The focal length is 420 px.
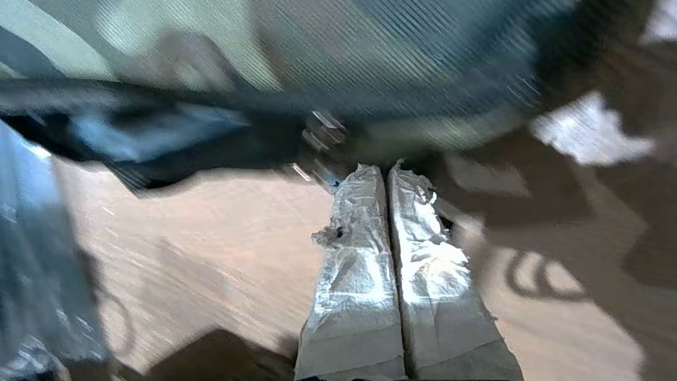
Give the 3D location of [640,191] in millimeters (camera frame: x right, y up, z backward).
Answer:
(170, 0, -230)

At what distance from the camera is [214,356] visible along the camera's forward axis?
0.45m

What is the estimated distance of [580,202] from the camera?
0.807 feet

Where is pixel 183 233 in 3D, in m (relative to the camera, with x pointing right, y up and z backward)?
(-0.157, -0.044, -0.425)

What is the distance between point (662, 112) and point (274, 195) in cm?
26.9

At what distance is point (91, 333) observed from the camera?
554mm

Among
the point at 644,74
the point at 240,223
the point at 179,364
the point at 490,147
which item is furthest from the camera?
the point at 179,364

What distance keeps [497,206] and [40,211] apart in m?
0.52

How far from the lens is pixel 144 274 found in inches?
18.81

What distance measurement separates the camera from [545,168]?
250 mm

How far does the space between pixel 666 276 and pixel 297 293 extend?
0.27 m

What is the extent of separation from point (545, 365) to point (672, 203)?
5.22 inches

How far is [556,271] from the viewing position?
26.2 centimetres

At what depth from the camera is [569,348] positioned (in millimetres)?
269

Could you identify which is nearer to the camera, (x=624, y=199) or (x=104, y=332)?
(x=624, y=199)

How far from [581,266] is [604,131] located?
0.275 feet

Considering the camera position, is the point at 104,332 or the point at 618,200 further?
the point at 104,332

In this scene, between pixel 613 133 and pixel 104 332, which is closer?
pixel 613 133

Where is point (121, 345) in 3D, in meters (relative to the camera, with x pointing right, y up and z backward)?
(-0.285, -0.204, -0.546)

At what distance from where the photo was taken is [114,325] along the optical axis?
54.1 cm

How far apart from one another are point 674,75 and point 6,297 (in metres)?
0.69

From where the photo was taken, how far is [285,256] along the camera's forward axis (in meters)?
0.37

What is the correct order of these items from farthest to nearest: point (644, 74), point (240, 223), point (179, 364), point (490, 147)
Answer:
point (179, 364)
point (240, 223)
point (490, 147)
point (644, 74)
